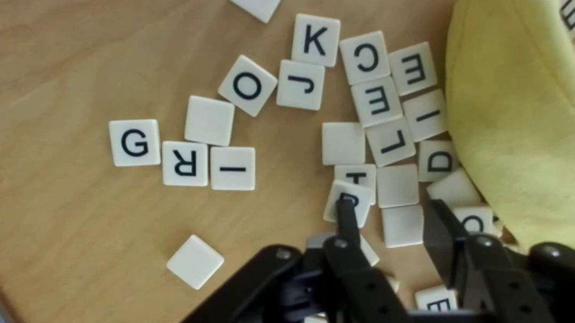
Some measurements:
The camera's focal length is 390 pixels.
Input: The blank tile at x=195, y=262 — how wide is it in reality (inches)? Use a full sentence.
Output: The breadth of the blank tile at x=195, y=262 is about 0.8 in.
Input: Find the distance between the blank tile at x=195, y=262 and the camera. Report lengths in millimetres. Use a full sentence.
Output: Along the camera's viewing axis, the blank tile at x=195, y=262 is 179 mm out.
